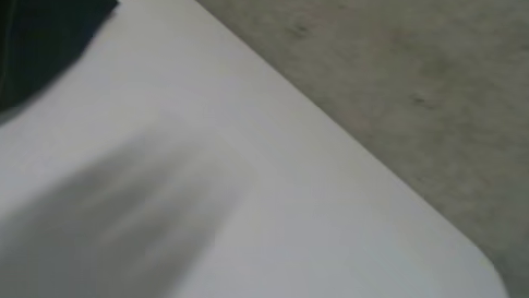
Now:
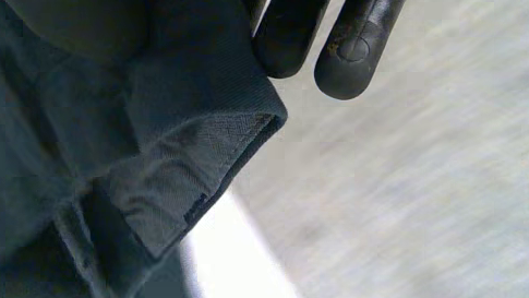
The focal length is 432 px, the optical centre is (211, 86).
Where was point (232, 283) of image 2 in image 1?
[232, 84]
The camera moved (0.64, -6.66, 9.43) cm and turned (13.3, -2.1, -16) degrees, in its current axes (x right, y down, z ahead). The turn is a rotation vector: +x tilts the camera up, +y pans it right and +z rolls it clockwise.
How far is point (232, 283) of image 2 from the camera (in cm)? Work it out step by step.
Match in image 1: (232, 84)
Lens distortion: small
Without the rotation = (232, 84) rotated by (-13.3, 2.1, 16) degrees = (234, 193)
Parallax in y = 193 - 283 = -90 px
Pixels from centre = 193 - 86 = 107 px
Depth = (focal length × move down - pixels from centre × move ahead) / parallax = (432 × (-6.66) - 107 × 9.43) / (-90) = (-2877.12 - 1009.01) / (-90) = -3886.13 / (-90) = 43.2 cm
